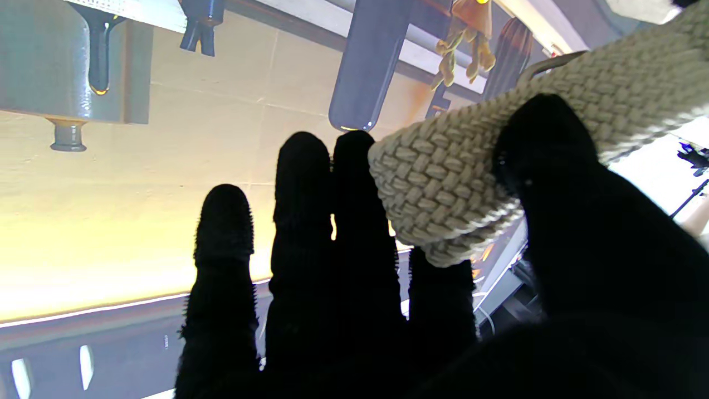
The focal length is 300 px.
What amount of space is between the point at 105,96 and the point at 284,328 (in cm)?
29.0

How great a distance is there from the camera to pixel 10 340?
0.31m

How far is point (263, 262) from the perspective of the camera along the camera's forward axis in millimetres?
445

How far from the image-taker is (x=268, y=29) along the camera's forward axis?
308mm

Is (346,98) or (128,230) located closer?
(128,230)

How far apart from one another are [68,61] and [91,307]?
264 millimetres

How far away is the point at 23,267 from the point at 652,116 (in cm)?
46.1

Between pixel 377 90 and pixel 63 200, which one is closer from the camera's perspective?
pixel 63 200

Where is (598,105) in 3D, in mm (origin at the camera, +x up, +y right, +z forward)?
(29, 75, 93)

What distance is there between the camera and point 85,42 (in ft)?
0.78

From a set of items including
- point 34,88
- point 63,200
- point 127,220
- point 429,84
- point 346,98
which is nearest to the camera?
point 34,88

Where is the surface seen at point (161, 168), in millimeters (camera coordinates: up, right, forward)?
(32, -199, 312)

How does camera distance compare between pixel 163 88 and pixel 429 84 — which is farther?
pixel 429 84

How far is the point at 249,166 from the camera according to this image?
0.37 metres

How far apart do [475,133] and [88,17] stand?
30.7 centimetres

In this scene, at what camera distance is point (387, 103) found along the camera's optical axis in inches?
17.49

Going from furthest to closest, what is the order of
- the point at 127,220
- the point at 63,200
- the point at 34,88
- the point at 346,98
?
the point at 346,98 > the point at 127,220 > the point at 63,200 > the point at 34,88

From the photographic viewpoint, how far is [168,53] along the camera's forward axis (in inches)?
10.68

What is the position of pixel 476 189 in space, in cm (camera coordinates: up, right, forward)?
(0.3, 3.4, 8.4)

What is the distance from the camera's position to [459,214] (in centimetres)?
8.6

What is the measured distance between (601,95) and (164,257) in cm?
41.7

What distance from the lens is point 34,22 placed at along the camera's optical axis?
21.6 centimetres

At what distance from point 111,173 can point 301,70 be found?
219 millimetres
